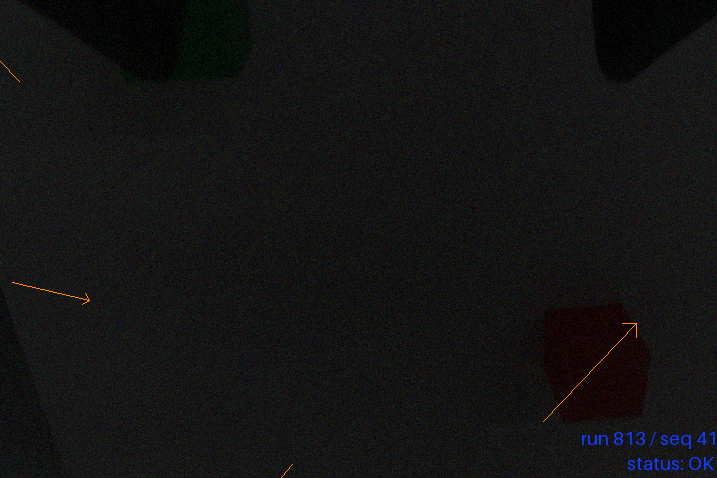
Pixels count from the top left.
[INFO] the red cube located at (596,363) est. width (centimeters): 7.0
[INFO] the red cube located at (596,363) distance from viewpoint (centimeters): 40.3
